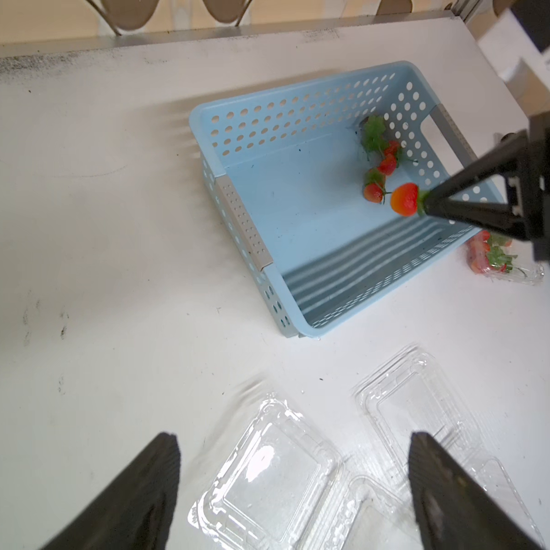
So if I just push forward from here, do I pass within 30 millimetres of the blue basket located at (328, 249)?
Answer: No.
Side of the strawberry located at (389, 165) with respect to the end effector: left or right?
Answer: Right.
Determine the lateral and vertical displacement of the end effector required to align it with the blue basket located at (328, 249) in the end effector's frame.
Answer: Right by 3.9 centimetres / down by 4.9 centimetres.
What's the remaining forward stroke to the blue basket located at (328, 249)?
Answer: 26.8 centimetres.
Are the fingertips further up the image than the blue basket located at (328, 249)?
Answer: No.
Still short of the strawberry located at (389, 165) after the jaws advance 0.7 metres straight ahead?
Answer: No.
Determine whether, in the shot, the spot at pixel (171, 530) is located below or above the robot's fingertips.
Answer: Below.
